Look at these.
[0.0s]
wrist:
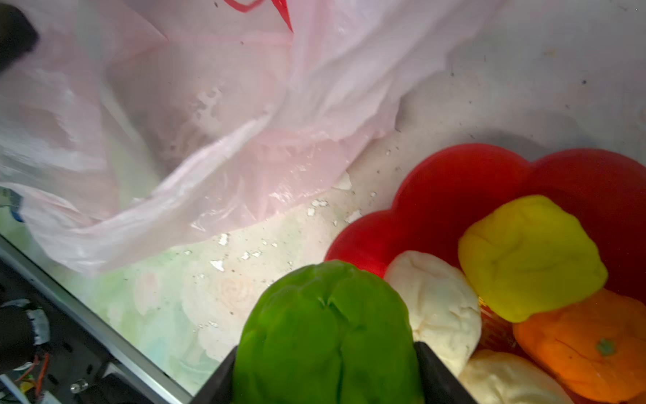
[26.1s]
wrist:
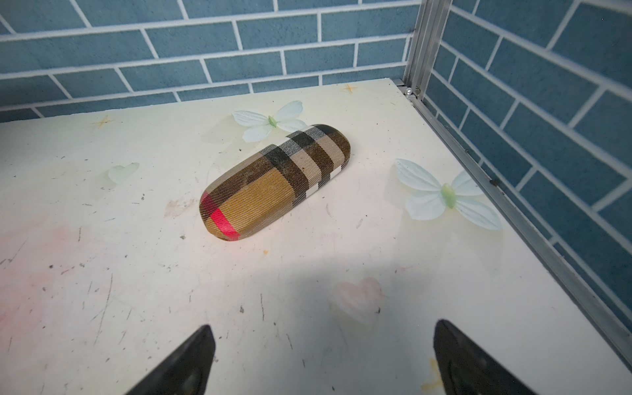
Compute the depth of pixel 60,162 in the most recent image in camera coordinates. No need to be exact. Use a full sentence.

Pixel 60,162 in the most recent image sits 28 cm from the camera.

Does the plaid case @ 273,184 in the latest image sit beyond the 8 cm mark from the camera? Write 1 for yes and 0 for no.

1

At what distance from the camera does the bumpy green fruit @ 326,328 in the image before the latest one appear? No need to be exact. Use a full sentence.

The bumpy green fruit @ 326,328 in the image before the latest one has a depth from the camera of 7 cm.

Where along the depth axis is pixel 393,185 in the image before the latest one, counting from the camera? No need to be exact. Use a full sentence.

Pixel 393,185 in the image before the latest one sits 21 cm from the camera.

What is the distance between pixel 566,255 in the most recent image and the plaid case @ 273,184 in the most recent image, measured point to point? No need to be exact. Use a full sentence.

Pixel 566,255 in the most recent image and the plaid case @ 273,184 in the most recent image are 31 cm apart.

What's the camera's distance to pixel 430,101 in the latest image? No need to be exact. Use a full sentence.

The estimated depth of pixel 430,101 in the latest image from the camera is 41 cm.

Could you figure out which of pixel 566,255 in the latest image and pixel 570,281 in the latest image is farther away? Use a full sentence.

Of pixel 566,255 in the latest image and pixel 570,281 in the latest image, the one sitting further away is pixel 566,255 in the latest image.

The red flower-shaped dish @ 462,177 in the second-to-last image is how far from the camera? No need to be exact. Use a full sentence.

Measured from the camera, the red flower-shaped dish @ 462,177 in the second-to-last image is 17 cm away.

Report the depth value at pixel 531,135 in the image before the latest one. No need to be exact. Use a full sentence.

In camera coordinates, pixel 531,135 in the image before the latest one has a depth of 20 cm.

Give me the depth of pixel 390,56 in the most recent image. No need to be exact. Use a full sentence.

Measured from the camera, pixel 390,56 in the most recent image is 39 cm away.

